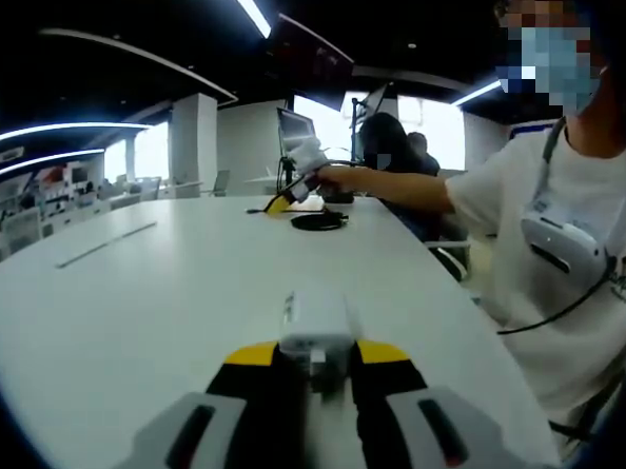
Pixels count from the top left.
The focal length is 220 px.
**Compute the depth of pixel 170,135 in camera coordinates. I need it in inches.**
175.0 in

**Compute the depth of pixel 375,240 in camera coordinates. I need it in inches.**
12.9 in

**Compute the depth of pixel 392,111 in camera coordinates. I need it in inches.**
162.9 in

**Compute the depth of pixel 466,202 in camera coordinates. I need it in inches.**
14.1 in

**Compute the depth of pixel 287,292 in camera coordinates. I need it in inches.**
7.5 in

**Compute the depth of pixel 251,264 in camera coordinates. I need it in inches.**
9.8 in

